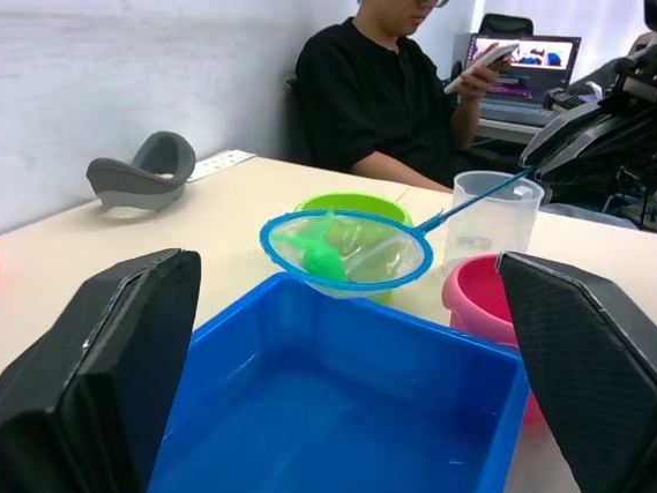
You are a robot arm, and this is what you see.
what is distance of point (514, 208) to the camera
Estimated at 45.0 cm.
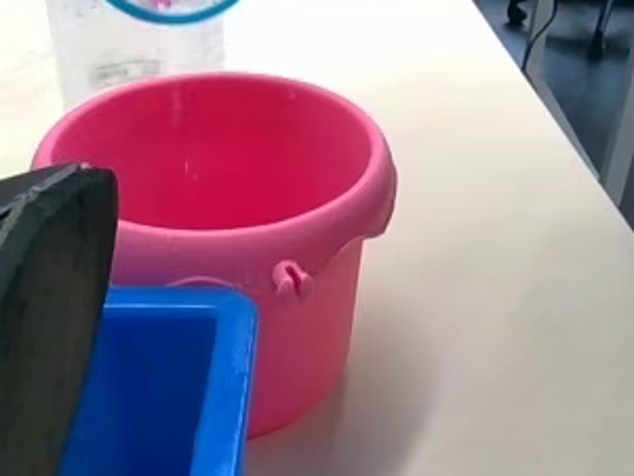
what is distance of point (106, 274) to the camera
Estimated at 9.9 cm.
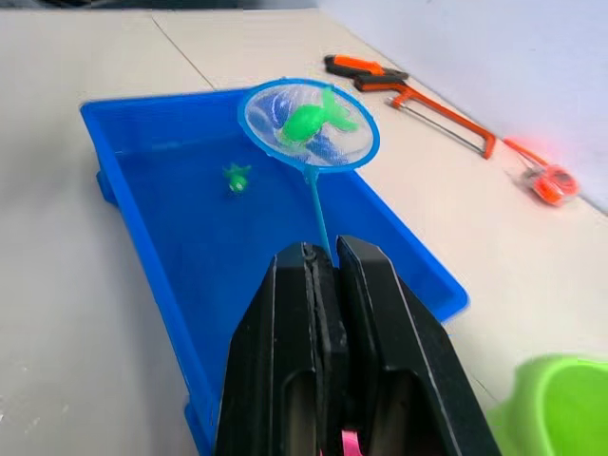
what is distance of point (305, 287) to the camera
Estimated at 6.8 cm.
